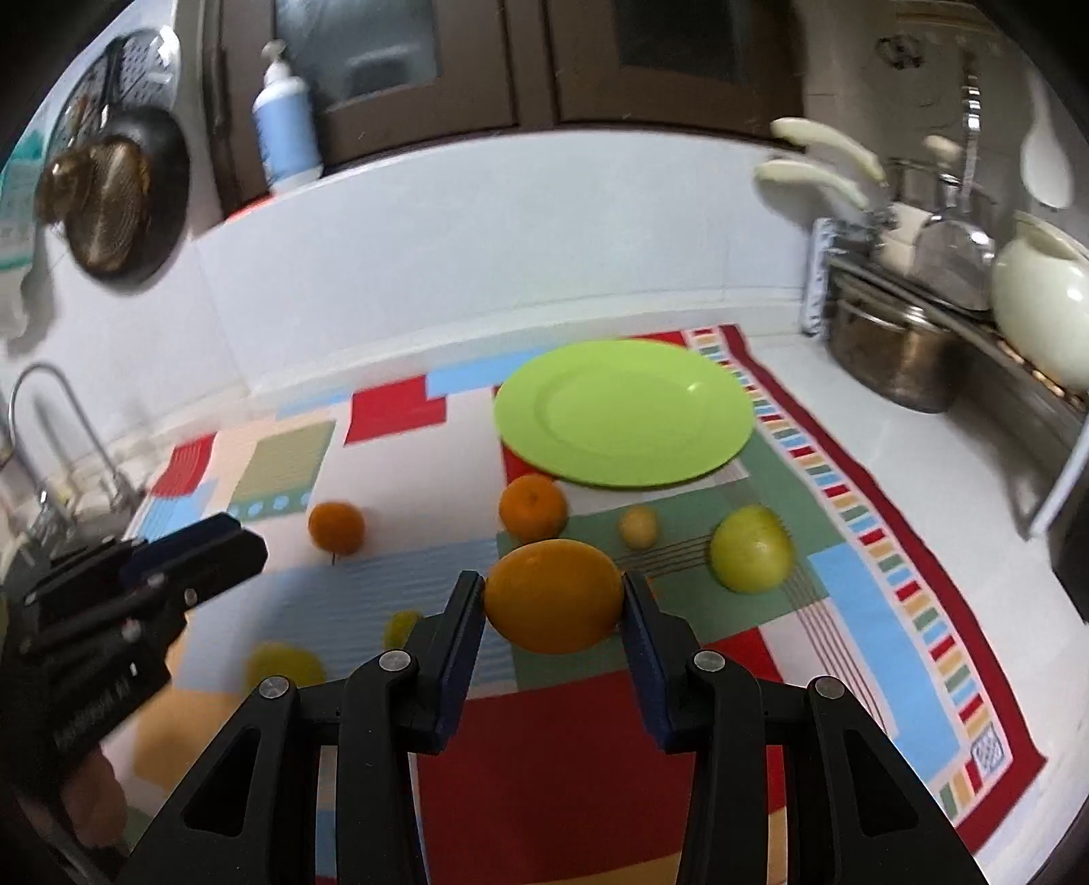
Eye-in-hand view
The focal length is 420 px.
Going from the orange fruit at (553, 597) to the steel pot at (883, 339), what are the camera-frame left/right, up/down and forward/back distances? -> right 13.7 inches / up 6.6 inches / forward 8.7 inches
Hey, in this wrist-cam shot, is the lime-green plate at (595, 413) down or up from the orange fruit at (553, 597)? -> up
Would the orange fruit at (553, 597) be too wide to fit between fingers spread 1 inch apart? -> yes
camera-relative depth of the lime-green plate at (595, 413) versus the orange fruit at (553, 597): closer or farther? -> farther
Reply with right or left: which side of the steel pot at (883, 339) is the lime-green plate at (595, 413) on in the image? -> left
